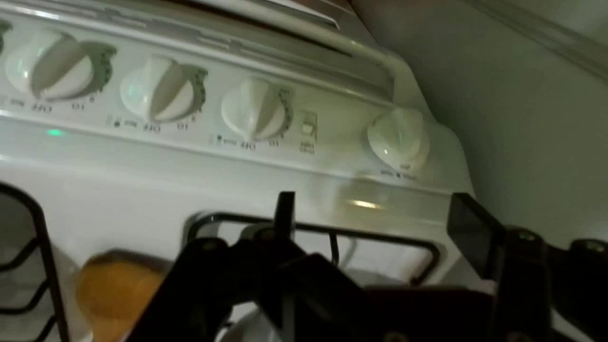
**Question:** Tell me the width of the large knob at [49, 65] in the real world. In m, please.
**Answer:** roughly 0.050 m

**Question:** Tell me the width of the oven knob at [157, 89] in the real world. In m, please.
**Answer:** roughly 0.048 m

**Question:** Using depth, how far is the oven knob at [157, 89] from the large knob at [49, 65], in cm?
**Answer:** roughly 6.8 cm

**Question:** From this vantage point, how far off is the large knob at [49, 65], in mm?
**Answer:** roughly 228 mm

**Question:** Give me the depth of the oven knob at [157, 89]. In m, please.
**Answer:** roughly 0.241 m

